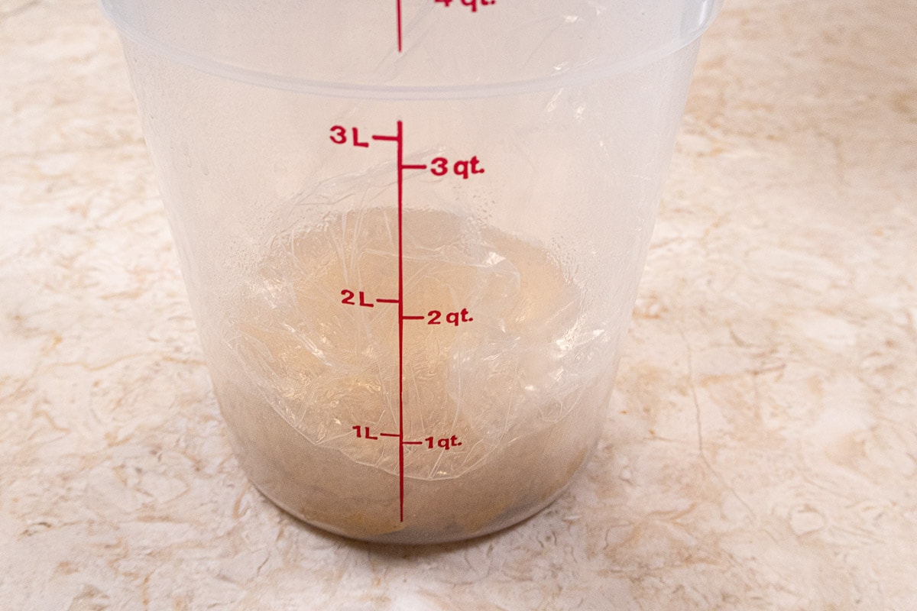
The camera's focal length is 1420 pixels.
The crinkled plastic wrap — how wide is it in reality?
160 mm

